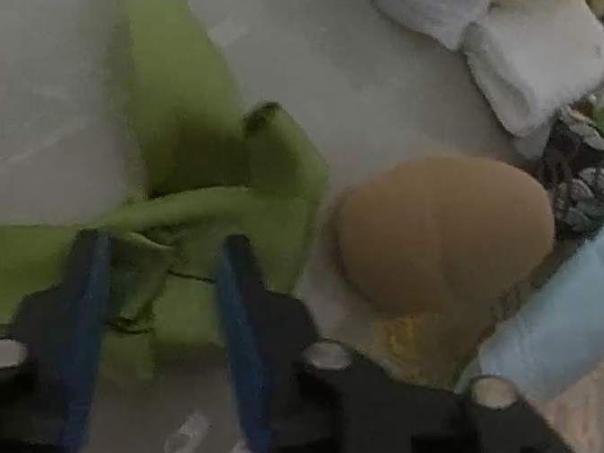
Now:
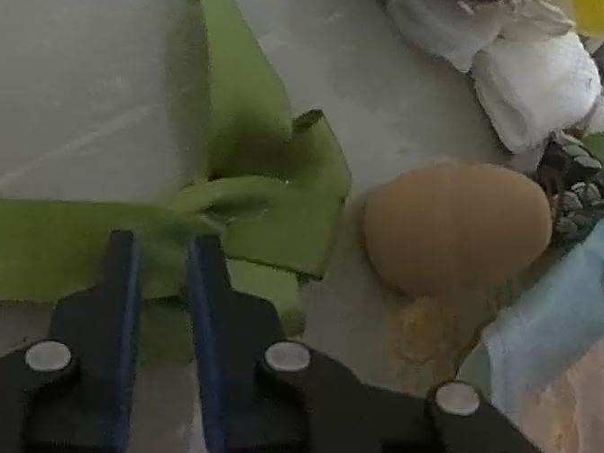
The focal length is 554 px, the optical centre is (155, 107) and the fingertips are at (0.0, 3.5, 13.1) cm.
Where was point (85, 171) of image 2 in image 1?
[21, 191]
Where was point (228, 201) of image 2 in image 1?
[172, 217]
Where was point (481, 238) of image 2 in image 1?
[471, 241]
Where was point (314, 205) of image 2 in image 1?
[281, 212]
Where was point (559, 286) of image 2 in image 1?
[566, 290]
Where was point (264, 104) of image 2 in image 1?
[211, 104]
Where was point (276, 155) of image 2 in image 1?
[229, 160]
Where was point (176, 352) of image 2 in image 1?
[130, 384]
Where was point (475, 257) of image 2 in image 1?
[465, 263]
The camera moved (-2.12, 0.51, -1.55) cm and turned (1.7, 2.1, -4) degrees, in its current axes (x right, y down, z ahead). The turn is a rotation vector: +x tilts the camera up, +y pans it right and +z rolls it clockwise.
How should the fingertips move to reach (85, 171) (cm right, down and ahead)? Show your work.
Same point in image 1: (21, 191)
Lens distortion: small
With the camera's turn undone = (21, 191) rotated by (-1.7, -2.1, 4) degrees = (-8, 198)
Disparity in x = -8 - 85 = -93 px
Pixels from centre = -8 - 155 = -163 px
Depth = (focal length × move right - pixels from centre × move ahead) / disparity = (554 × (-2.12) - (-163) × (-1.55)) / (-93) = (-1174.48 - 252.65) / (-93) = -1427.13 / (-93) = 15.3 cm
Right of the camera = (x - centre x) × depth / focal length = (85 - 155) × 15.3 / 554 = -1.9 cm
Down from the camera = (y - centre y) × depth / focal length = (171 - 107) × 15.3 / 554 = 1.8 cm
Offset = (right, down, depth) - fingertips = (-1.9, 1.8, 15.3) - (0.0, 3.5, 13.1) = (-1.9, -1.7, 2.2) cm
Between the fingers? no
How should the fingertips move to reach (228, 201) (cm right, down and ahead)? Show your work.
Same point in image 1: (172, 217)
Lens distortion: small
With the camera's turn undone = (172, 217) rotated by (-1.7, -2.1, 4) degrees = (143, 234)
Disparity in x = 143 - 228 = -85 px
Pixels from centre = 143 - 155 = -12 px
Depth = (focal length × move right - pixels from centre × move ahead) / disparity = (554 × (-2.12) - (-12) × (-1.55)) / (-85) = (-1174.48 - 18.6) / (-85) = -1193.08 / (-85) = 14.0 cm
Right of the camera = (x - centre x) × depth / focal length = (228 - 155) × 14.0 / 554 = 1.8 cm
Down from the camera = (y - centre y) × depth / focal length = (201 - 107) × 14.0 / 554 = 2.4 cm
Offset = (right, down, depth) - fingertips = (1.8, 2.4, 14.0) - (0.0, 3.5, 13.1) = (1.8, -1.1, 0.9) cm
Between the fingers? maybe
